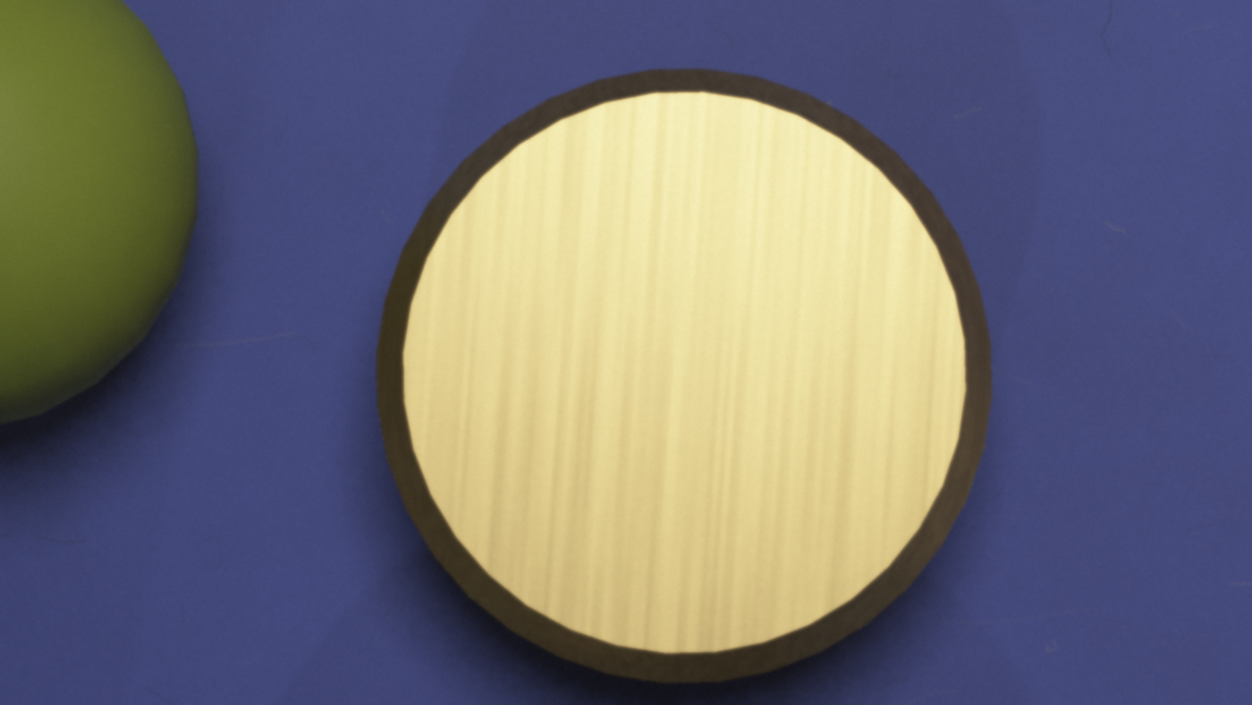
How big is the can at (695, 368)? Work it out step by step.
Real size ≈ 8.5 cm
Edges: (420, 534), (947, 217)
Size in pixels = sqrt((947 - 420)^2 + (534 - 217)^2) = 615 px
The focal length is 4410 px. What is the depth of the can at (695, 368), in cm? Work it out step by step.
Distance from the camera = focal length * real size / size in pixels = 4410 * 8.5 / 615 = 61.0 cm
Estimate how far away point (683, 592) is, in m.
0.600
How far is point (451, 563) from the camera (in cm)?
60.3
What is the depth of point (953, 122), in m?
0.641
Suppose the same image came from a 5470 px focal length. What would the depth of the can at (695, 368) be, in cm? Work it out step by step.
Distance from the camera = focal length * real size / size in pixels = 5470 * 8.5 / 615 = 75.6 cm
